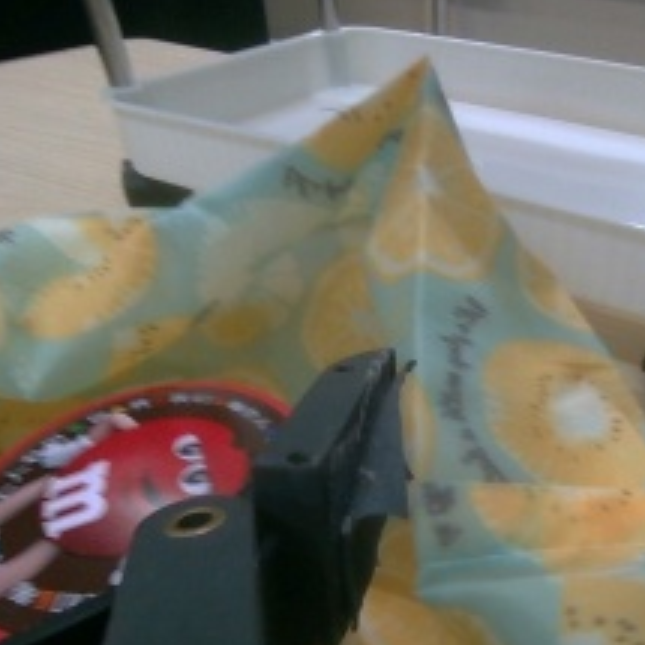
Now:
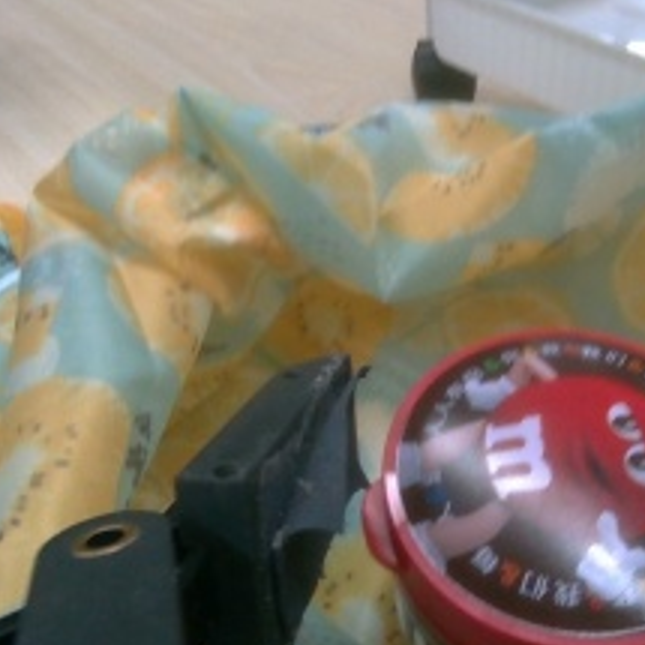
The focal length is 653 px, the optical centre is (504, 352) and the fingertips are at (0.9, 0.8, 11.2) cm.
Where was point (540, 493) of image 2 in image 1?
[91, 523]
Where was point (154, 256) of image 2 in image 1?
out of view
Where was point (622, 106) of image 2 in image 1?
[219, 187]
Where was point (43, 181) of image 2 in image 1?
out of view
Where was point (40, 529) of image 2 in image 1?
out of view
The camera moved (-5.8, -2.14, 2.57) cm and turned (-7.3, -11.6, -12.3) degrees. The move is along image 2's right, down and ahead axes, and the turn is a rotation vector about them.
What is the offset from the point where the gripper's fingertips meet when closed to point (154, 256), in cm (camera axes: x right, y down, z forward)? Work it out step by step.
Match in image 1: out of view, so can't triangulate
Depth by eye ~ 14.8 cm
Right of the camera = (x - centre x) * depth / focal length = (154 - 504) * 14.8 / 653 = -7.9 cm
Down from the camera = (y - centre y) * depth / focal length = (256 - 352) * 14.8 / 653 = -2.2 cm
From the fingertips = (right, down, depth) - fingertips = (-7.9, -2.2, 14.8) - (0.9, 0.8, 11.2) = (-8.8, -3.0, 3.6) cm
Would the fingertips close on that exact spot? no
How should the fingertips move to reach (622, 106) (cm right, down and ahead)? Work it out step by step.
Match in image 1: (219, 187)
Lens distortion: small
With the camera's turn undone = (219, 187) rotated by (7.3, 11.6, 12.3) degrees = (404, 65)
Disparity in x = 404 - 622 = -218 px
Pixels from centre = 404 - 504 = -100 px
Depth = (focal length * move right - pixels from centre * move ahead) / disparity = (653 * (-5.8) - (-100) * 2.57) / (-218) = (-3787.4 - (-257)) / (-218) = -3530.4 / (-218) = 16.2 cm
Right of the camera = (x - centre x) * depth / focal length = (622 - 504) * 16.2 / 653 = 2.9 cm
Down from the camera = (y - centre y) * depth / focal length = (106 - 352) * 16.2 / 653 = -6.1 cm
From the fingertips = (right, down, depth) - fingertips = (2.9, -6.1, 16.2) - (0.9, 0.8, 11.2) = (2.0, -6.9, 5.0) cm
Would the fingertips close on that exact spot? no
